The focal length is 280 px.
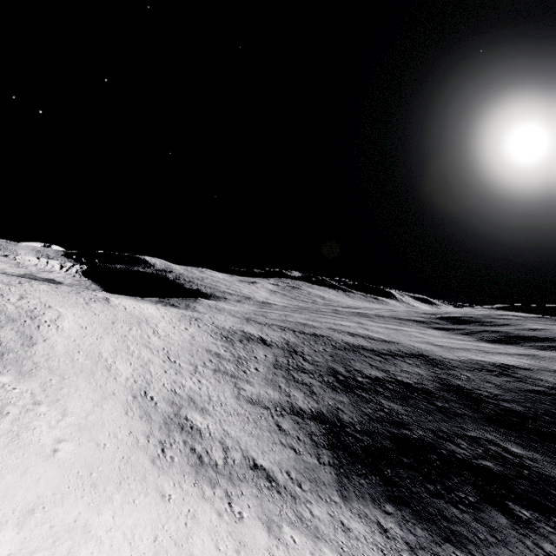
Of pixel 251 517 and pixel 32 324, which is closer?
pixel 251 517

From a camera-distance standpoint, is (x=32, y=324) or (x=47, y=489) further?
(x=32, y=324)

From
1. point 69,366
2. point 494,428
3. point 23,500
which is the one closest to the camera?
point 23,500

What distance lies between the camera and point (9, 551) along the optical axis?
12789 millimetres

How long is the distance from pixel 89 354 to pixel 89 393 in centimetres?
755

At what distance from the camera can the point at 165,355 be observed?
44.8 m

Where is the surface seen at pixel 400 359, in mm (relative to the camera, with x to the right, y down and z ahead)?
(30570, 20344, 69625)

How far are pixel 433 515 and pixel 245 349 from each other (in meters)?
40.9

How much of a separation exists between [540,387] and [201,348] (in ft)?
220

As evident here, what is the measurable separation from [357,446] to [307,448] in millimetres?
6939

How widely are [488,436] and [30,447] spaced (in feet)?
172

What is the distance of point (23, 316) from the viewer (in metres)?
34.8

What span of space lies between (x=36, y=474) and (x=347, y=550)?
76.8ft

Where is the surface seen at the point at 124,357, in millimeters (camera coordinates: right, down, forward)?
(-21201, 10991, 38438)

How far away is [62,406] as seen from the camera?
83.4 ft

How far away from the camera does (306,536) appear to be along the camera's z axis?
22781 millimetres

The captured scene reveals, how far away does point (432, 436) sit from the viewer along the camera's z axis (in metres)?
39.0

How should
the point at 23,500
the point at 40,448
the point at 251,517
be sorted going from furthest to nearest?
the point at 251,517 > the point at 40,448 > the point at 23,500

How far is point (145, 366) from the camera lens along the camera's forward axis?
38938 mm

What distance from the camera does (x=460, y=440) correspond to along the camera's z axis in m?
38.4

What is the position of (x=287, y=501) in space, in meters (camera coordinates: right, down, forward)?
(0.94, 20.96, 26.05)

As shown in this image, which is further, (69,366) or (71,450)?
(69,366)

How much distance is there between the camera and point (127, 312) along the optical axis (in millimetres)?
54219
